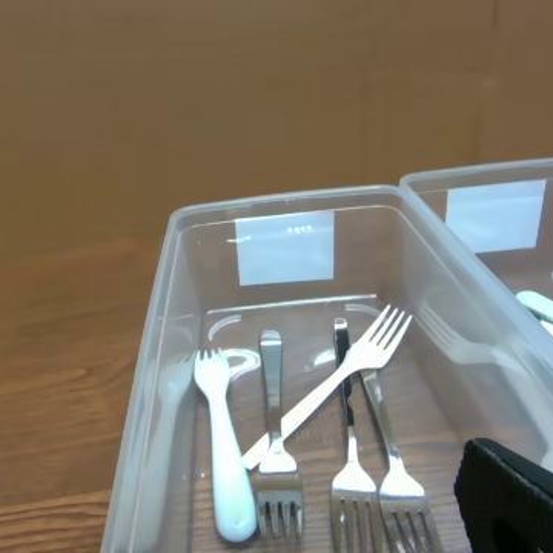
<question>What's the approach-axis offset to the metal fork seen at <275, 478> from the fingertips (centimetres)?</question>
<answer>Close to 13.6 centimetres.</answer>
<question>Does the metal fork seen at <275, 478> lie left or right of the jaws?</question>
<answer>right</answer>
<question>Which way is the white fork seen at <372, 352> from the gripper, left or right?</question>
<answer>Hmm, right.</answer>
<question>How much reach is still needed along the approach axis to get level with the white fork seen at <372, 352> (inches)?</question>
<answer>It's 9.4 inches.</answer>
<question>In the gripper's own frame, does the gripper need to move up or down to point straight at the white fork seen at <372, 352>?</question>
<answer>To aim directly at the white fork seen at <372, 352>, the end effector must shift, in its own frame, down.</answer>
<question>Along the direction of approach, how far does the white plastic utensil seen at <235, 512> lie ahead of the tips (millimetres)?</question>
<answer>The white plastic utensil seen at <235, 512> is 113 millimetres ahead.</answer>
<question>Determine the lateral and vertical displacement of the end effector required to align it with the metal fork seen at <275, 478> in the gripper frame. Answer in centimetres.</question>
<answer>The alignment correction needed for the metal fork seen at <275, 478> in the gripper's own frame is 3.4 centimetres to the right and 15.7 centimetres down.</answer>
